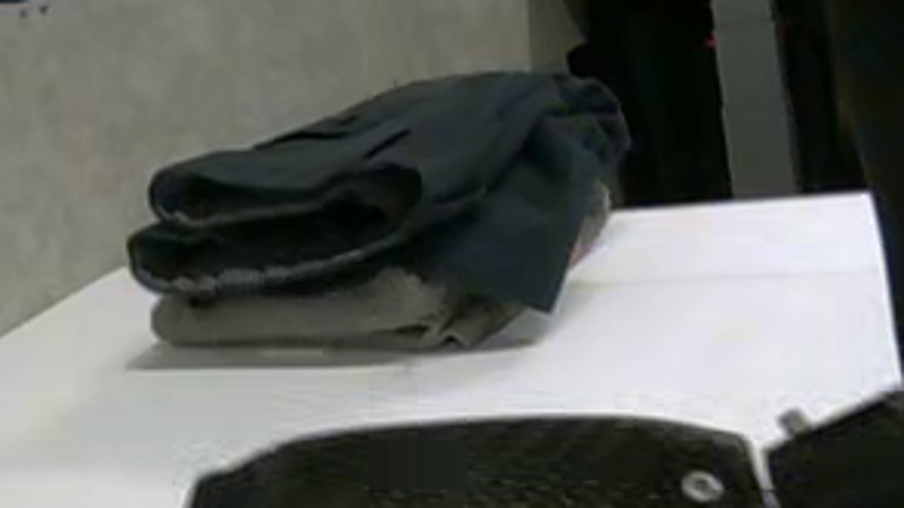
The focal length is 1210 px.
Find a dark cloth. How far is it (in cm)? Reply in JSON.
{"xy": [468, 173], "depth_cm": 59.6}
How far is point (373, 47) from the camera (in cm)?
137.1
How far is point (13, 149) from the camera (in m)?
0.92
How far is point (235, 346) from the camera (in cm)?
72.6
